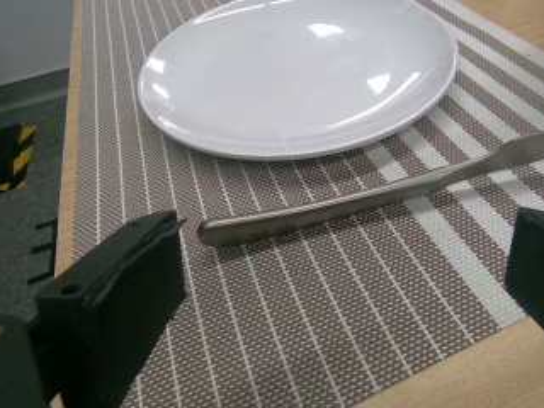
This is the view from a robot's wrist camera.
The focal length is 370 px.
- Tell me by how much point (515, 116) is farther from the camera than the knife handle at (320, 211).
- Point (515, 116) is farther by 27 mm.
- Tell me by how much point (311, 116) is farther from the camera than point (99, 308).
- Point (311, 116) is farther by 149 mm.
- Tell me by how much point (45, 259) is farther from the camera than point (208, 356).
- Point (45, 259) is farther by 856 mm.
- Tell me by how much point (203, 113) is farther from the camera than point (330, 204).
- Point (203, 113) is farther by 62 mm.
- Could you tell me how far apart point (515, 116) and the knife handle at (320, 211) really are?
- It's about 128 mm.
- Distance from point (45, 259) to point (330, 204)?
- About 1035 mm, straight-line.
